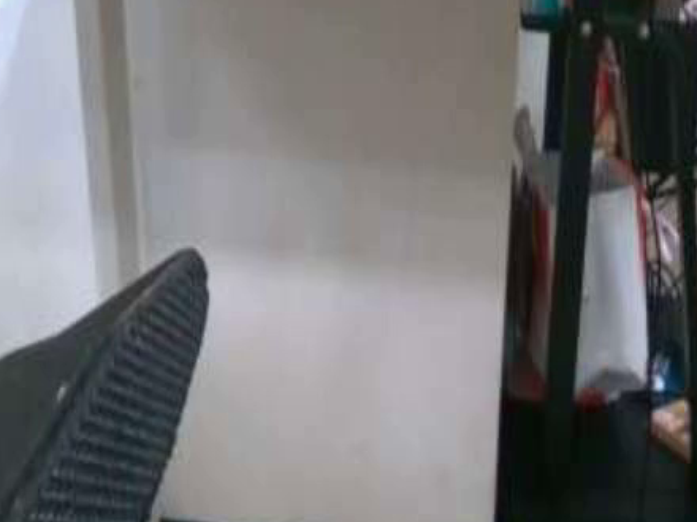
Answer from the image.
farther item, pixel (550, 503) vs pixel (149, 410) - pixel (550, 503)
farther item, pixel (650, 288) vs pixel (130, 448) - pixel (650, 288)
point-to-point distance pixel (149, 410)–pixel (338, 489) - 93.7cm
pixel (580, 152) distance from viewpoint - 96.1cm
pixel (552, 397) camera range - 105.4cm
camera range to pixel (338, 489) - 101.2cm
